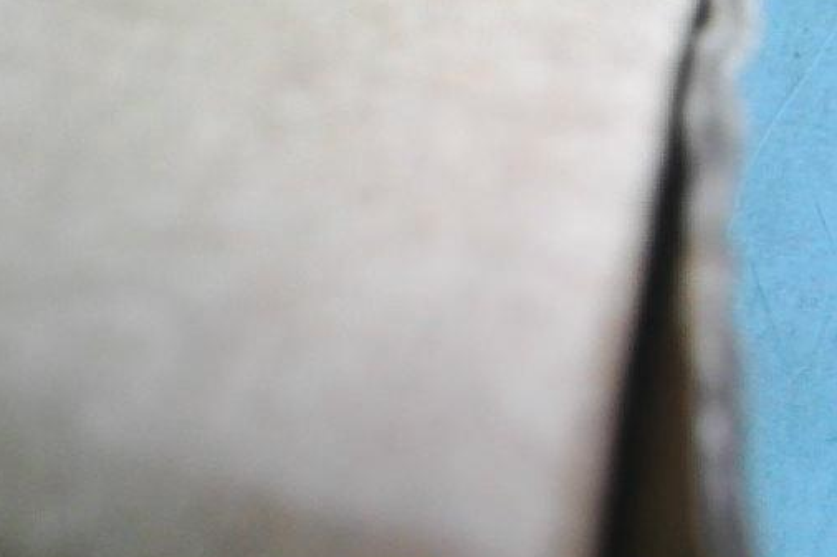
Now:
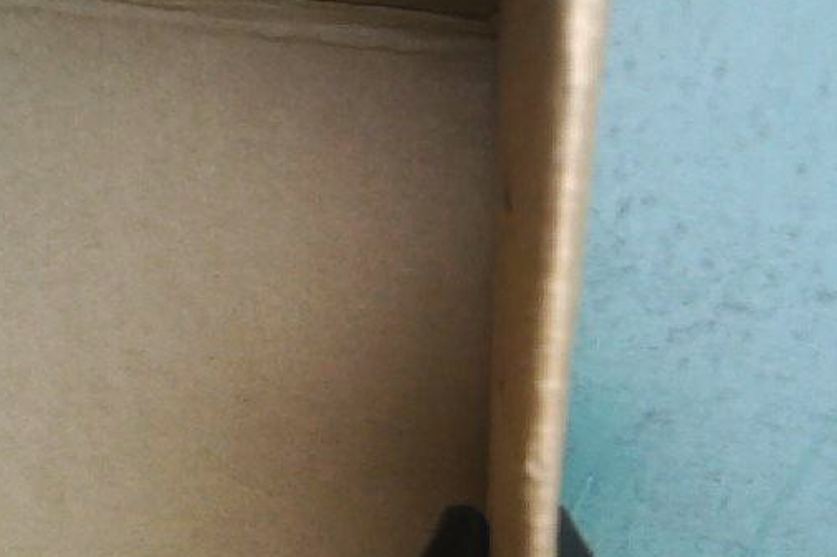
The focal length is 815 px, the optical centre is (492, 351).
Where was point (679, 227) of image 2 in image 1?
out of view
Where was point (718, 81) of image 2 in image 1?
out of view
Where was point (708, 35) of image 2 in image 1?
out of view
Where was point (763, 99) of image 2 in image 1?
out of view
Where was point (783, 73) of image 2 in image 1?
out of view
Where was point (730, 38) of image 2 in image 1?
out of view
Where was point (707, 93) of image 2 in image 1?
out of view
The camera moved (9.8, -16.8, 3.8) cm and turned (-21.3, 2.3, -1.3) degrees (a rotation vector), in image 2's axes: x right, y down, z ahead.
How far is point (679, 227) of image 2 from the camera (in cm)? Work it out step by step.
In image 1: out of view, so can't triangulate
Depth by eye ≈ 17.6 cm
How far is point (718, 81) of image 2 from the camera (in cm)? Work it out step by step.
In image 1: out of view, so can't triangulate
Depth by eye ≈ 17.3 cm
